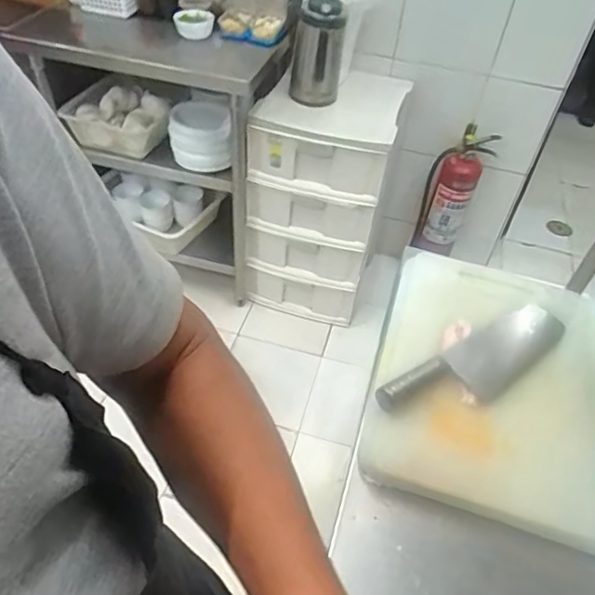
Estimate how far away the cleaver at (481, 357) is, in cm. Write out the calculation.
Opposite edges: (389, 412), (553, 314)
Actual size ≈ 25.1 cm
Size in the image = √((553 - 389)² + (412 - 314)²) = 191 px
Focal length ≈ 530 px
Distance from the camera = focal length · actual size / size in the image = 530 · 25.1 / 191 = 69.6 cm
